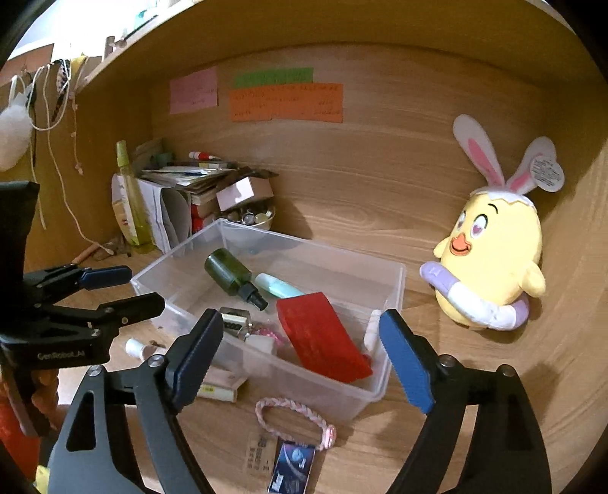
Of the spot at <351, 64> and the plush chick at pixel <494, 262>, the camera is closer to the plush chick at pixel <494, 262>.
Of the spot at <435, 373> and the white stick at pixel <369, 329>, the one in front from the camera's view is the spot at <435, 373>.
The spot at <221, 112> lies at roughly 37.2 cm from the camera.
Checking the spot at <344, 397> against the spot at <102, 303>, the farther from the camera turns out to be the spot at <102, 303>.
The depth of the spot at <204, 306> is 28.5 cm.
